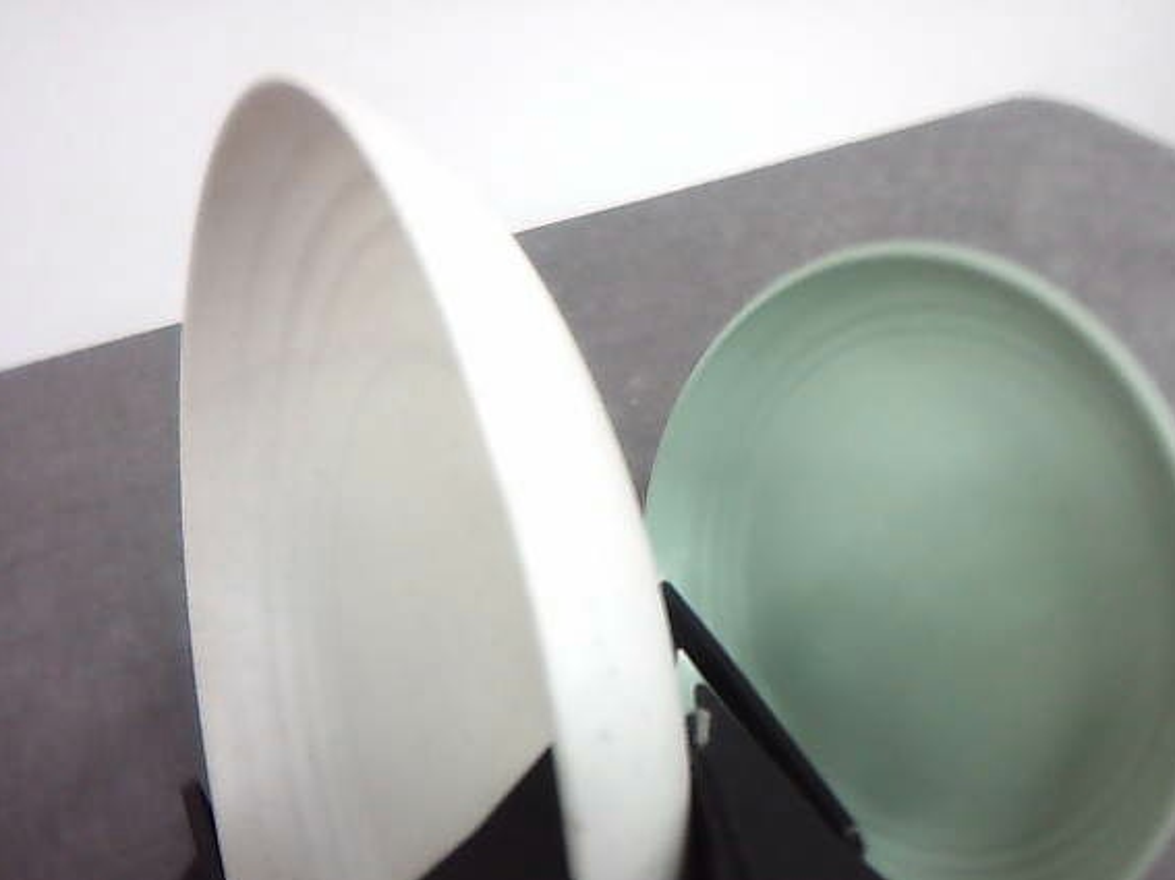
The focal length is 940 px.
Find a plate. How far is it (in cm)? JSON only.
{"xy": [929, 508], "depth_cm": 29.7}
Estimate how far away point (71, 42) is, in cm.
44.8
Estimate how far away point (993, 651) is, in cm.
27.8
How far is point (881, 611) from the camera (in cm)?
31.0
